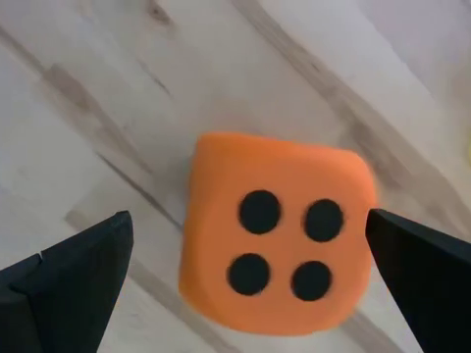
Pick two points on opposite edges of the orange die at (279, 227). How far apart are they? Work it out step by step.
True size ≈ 7.8 cm
Edges: (267, 334), (289, 142)
Apparent size = √((289 − 267)² + (334 − 142)²) = 193 px
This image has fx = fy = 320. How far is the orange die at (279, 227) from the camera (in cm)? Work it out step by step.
Depth = focal length × true size / apparent size = 320 × 7.8 / 193 = 12.9 cm
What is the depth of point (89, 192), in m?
0.192
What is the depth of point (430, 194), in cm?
21.4
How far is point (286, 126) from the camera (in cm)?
19.9
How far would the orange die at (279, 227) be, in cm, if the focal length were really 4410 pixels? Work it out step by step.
Depth = focal length × true size / apparent size = 4410 × 7.8 / 193 = 178.2 cm
